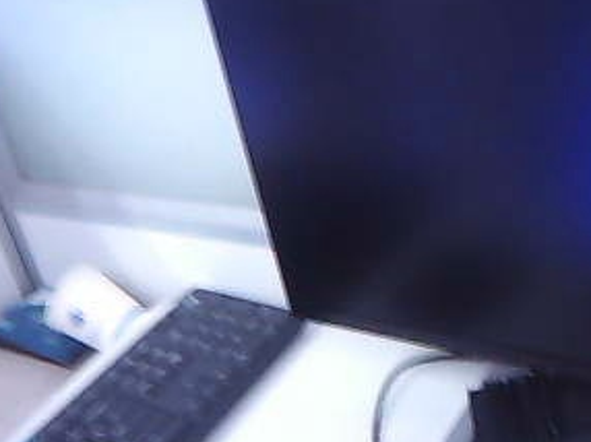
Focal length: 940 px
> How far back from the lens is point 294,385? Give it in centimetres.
Close to 81.2 centimetres.
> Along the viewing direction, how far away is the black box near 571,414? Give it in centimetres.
About 67.2 centimetres.
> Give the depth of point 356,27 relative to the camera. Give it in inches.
Point 356,27 sits about 22.2 inches away.
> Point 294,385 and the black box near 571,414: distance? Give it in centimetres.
Roughly 23.9 centimetres.
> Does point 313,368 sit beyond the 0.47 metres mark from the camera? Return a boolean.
True
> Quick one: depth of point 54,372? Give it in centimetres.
The camera is 100.1 centimetres from point 54,372.
